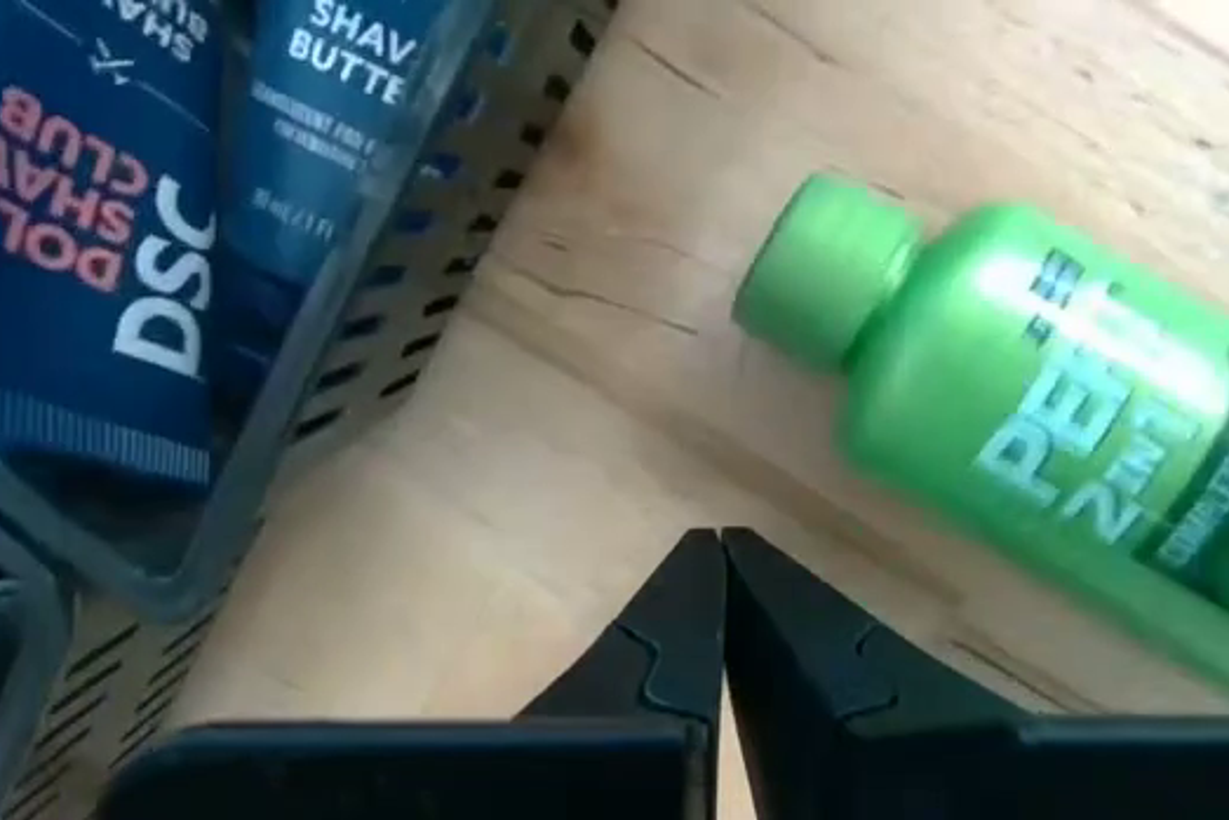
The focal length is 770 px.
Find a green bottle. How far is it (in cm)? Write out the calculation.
Position in the image: (1124, 438)
Edges: (1029, 564), (1181, 291)
Apparent size = √((1181 − 1029)² + (564 − 291)²) = 312 px
True size ≈ 3.8 cm
Depth = focal length × true size / apparent size = 770 × 3.8 / 312 = 9.4 cm
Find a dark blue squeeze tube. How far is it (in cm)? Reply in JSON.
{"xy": [55, 104], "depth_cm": 8.3}
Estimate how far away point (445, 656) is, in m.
0.137
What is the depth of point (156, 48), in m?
0.091
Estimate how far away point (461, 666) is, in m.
0.137
